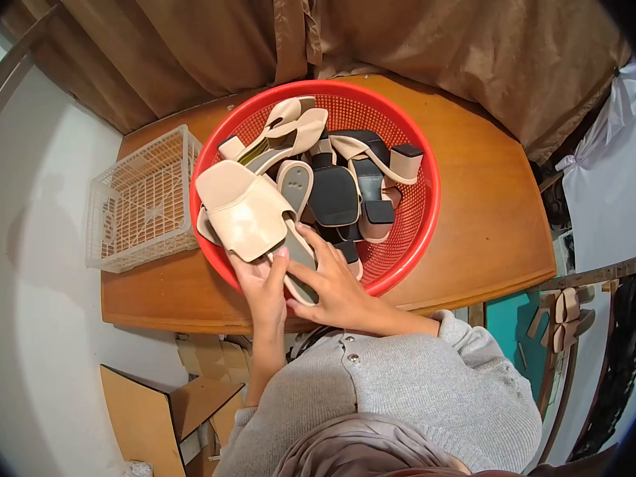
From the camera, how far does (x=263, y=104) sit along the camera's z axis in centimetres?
46.8

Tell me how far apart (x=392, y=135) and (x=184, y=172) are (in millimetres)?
486

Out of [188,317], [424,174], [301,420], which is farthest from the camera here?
[188,317]

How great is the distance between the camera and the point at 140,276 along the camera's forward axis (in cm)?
60.4

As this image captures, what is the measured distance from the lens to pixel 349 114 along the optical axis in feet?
1.676

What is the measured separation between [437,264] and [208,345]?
116.5 centimetres

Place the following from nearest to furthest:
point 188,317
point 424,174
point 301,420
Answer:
point 301,420 → point 424,174 → point 188,317

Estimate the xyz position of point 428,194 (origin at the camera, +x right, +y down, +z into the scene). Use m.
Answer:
(0.194, -0.077, 0.394)

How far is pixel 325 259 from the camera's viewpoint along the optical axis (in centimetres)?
30.0

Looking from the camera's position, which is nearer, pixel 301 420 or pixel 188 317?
pixel 301 420

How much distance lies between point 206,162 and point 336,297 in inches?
14.11

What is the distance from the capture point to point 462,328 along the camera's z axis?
308 mm

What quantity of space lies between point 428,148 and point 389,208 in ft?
0.460

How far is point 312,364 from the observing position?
0.236m

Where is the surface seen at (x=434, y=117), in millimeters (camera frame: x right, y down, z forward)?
(376, -382, 645)

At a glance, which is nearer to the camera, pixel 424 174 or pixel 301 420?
pixel 301 420

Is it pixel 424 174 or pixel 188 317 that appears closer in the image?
pixel 424 174

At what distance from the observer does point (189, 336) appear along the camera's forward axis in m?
1.139

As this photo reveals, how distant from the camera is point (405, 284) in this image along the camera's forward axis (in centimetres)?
54.9

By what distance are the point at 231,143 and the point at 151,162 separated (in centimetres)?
39.2

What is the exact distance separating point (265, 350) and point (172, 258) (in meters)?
0.483

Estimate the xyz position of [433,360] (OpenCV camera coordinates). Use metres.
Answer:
(0.118, 0.123, 0.206)

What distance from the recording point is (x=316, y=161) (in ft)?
1.665
